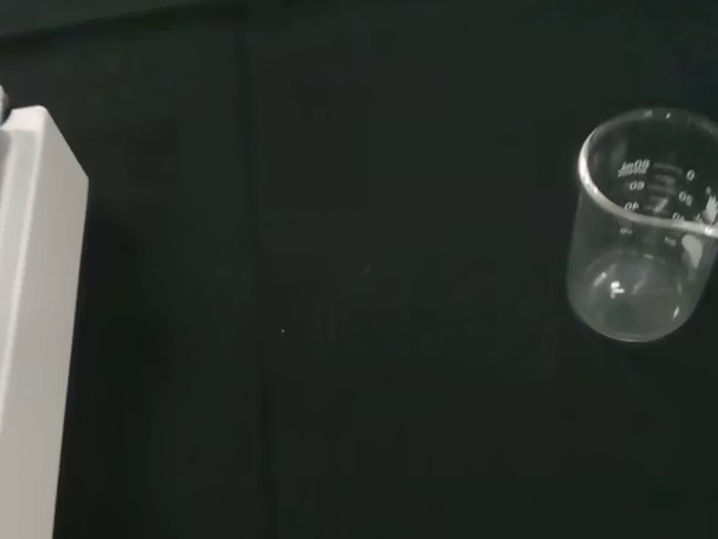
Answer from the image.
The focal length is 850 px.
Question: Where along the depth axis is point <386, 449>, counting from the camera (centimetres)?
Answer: 31.6

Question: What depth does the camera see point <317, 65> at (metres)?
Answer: 0.446

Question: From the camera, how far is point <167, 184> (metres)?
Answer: 0.407

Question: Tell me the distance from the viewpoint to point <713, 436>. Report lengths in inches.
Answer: 12.1

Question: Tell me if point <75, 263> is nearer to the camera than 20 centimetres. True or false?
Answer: False.

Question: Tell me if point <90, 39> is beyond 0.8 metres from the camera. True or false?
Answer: False.

